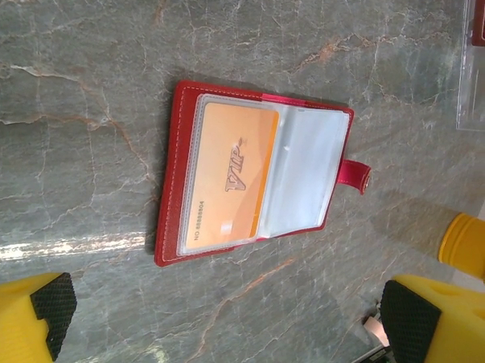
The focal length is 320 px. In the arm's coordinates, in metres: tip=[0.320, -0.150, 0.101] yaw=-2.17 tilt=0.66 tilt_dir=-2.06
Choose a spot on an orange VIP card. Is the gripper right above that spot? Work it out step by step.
Orange VIP card: at (230, 174)
Going straight down, the gripper lands at: (120, 189)
Error right in the image ≈ 0.062 m
Error up in the image ≈ -0.005 m (measured parallel to the ground, though from here the point appears above the landing spot)
Image right, in the arm's axes = (cos(yaw), sin(yaw)) = (cos(-2.17), sin(-2.17)) = (-0.564, -0.826)
Image up, in the arm's axes = (-sin(yaw), cos(yaw)) = (0.826, -0.564)
Move = error right * image right + error up * image up = 0.062 * (-0.564, -0.826) + (-0.005) * (0.826, -0.564) = (-0.039, -0.048) m
Goal = tip + move = (0.320, -0.150) + (-0.039, -0.048) = (0.281, -0.198) m
Distance to move = sqrt((-0.039)^2 + (-0.048)^2) = 0.062 m
Lined up (within 0.02 m)? 0.062 >= 0.02, so no
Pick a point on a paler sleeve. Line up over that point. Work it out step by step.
Paler sleeve: at (304, 170)
Going straight down, the gripper lands at: (120, 189)
Error right in the image ≈ 0.128 m
Error up in the image ≈ -0.019 m (measured parallel to the ground, though from here the point appears above the landing spot)
Image right, in the arm's axes = (cos(yaw), sin(yaw)) = (cos(-2.17), sin(-2.17)) = (-0.564, -0.826)
Image up, in the arm's axes = (-sin(yaw), cos(yaw)) = (0.826, -0.564)
Move = error right * image right + error up * image up = 0.128 * (-0.564, -0.826) + (-0.019) * (0.826, -0.564) = (-0.088, -0.095) m
Goal = tip + move = (0.320, -0.150) + (-0.088, -0.095) = (0.232, -0.245) m
Distance to move = sqrt((-0.088)^2 + (-0.095)^2) = 0.129 m
Already lined up (within 0.02 m)? 0.129 >= 0.02, so no
